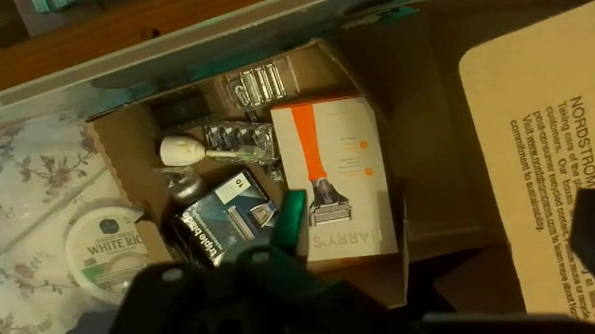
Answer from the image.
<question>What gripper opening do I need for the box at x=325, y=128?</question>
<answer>108 millimetres</answer>
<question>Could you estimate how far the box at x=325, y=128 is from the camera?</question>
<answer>523 millimetres</answer>
